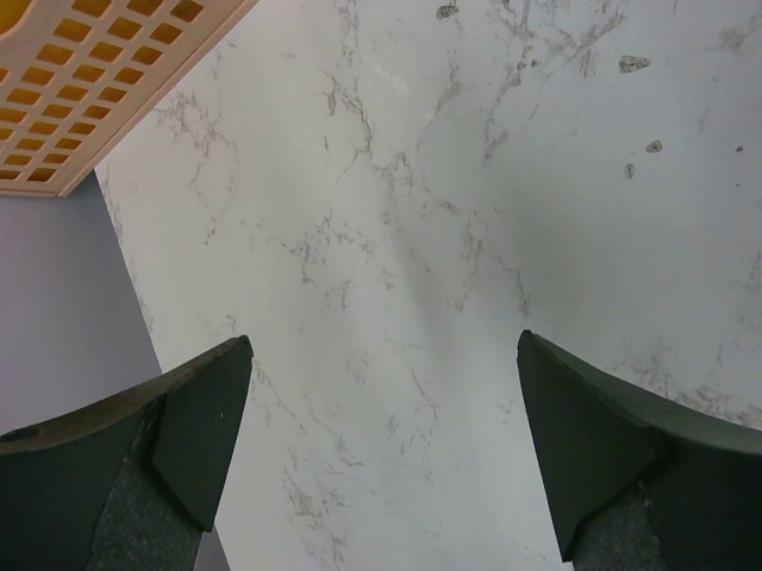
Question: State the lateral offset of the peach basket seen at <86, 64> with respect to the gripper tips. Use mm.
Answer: Left 170 millimeters.

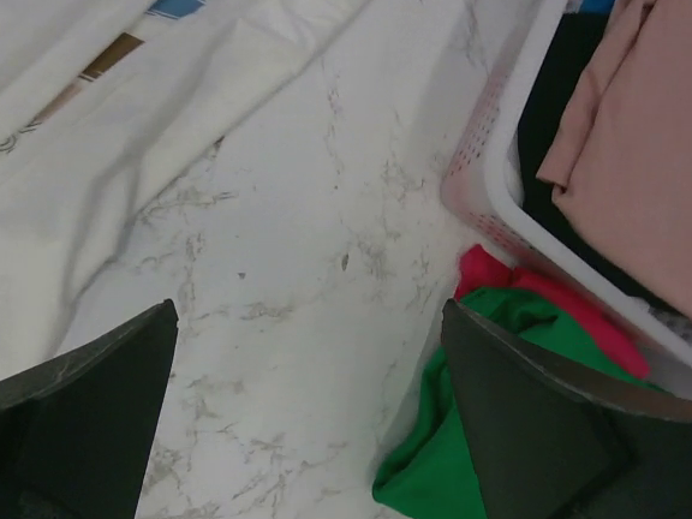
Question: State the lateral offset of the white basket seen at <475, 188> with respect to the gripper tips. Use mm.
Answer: Right 114 millimeters.

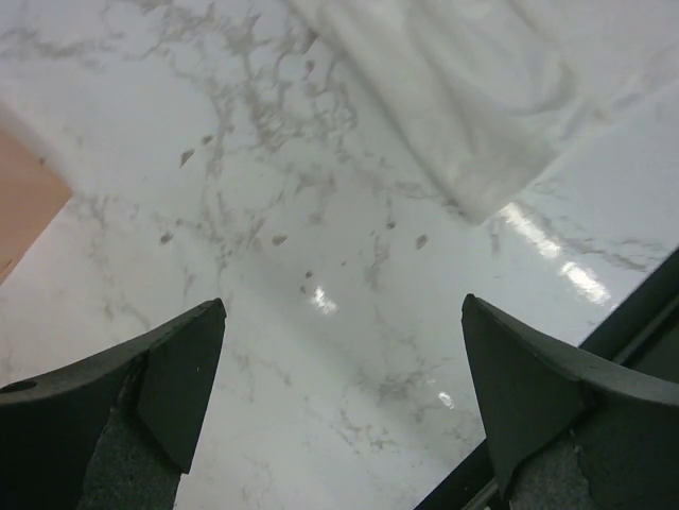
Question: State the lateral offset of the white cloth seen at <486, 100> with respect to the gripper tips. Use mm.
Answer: Right 95 millimeters.

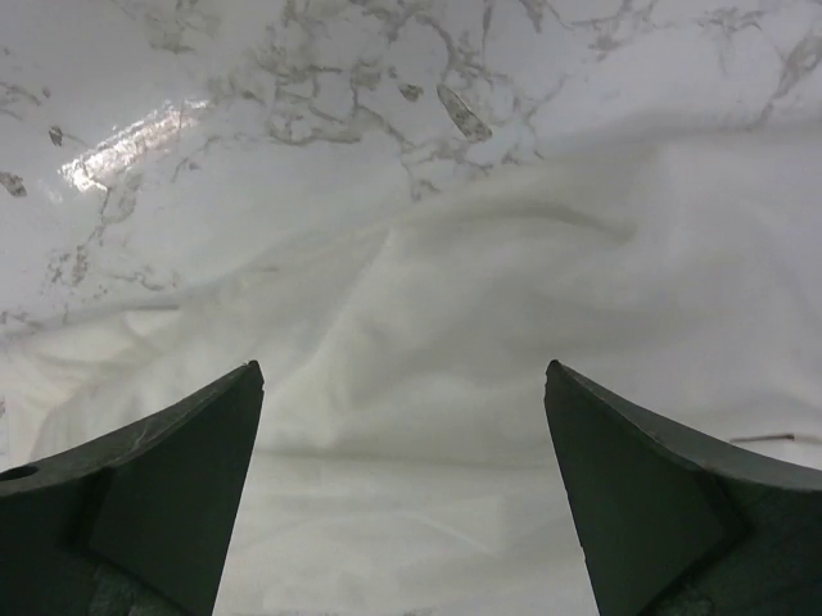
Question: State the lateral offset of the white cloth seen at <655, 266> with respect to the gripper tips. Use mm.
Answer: Right 106 millimeters.

